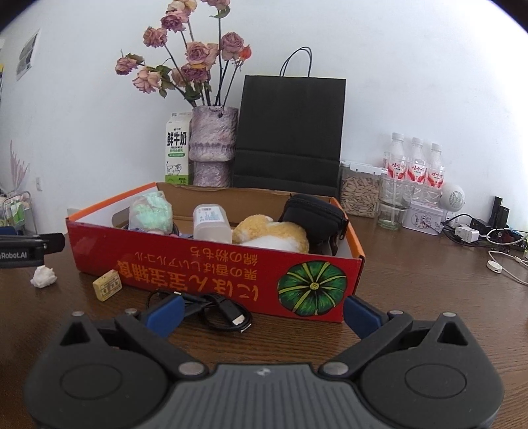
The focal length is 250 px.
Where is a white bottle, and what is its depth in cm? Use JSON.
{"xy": [211, 222], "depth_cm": 25.6}
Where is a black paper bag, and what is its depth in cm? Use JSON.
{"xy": [290, 131], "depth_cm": 53.6}
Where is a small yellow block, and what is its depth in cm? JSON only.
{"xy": [107, 284], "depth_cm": 21.5}
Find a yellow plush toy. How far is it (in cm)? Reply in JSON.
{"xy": [271, 231], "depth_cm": 27.8}
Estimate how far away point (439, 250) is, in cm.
40.4
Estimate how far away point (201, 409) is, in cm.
4.1
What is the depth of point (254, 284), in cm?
21.1
